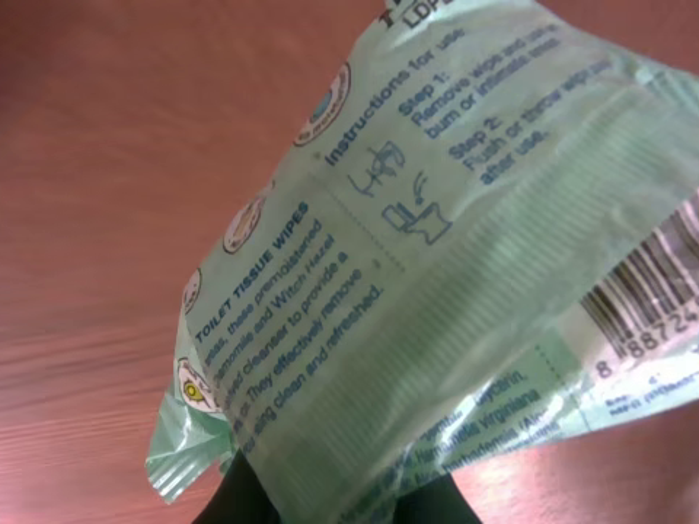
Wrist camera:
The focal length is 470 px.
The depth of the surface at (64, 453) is 8 in.
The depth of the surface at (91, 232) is 8 in.
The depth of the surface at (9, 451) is 8 in.
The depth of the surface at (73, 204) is 8 in.
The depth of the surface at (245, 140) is 8 in.
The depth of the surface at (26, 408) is 8 in.
